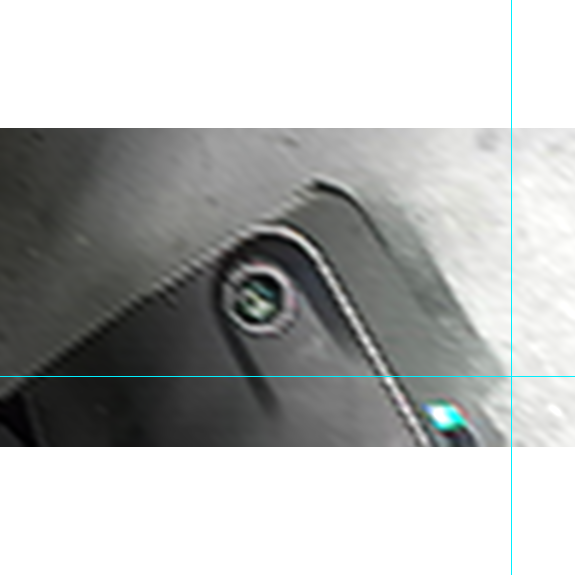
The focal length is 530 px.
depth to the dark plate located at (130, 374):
47.4 centimetres.
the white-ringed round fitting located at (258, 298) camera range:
39.5 centimetres.
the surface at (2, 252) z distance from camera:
85.1 centimetres.
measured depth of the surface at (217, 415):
43.6 centimetres.
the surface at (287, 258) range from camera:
39.9 centimetres.
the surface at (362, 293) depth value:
41.7 centimetres.
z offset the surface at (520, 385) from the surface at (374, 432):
23.9 centimetres.
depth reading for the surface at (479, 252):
61.9 centimetres.
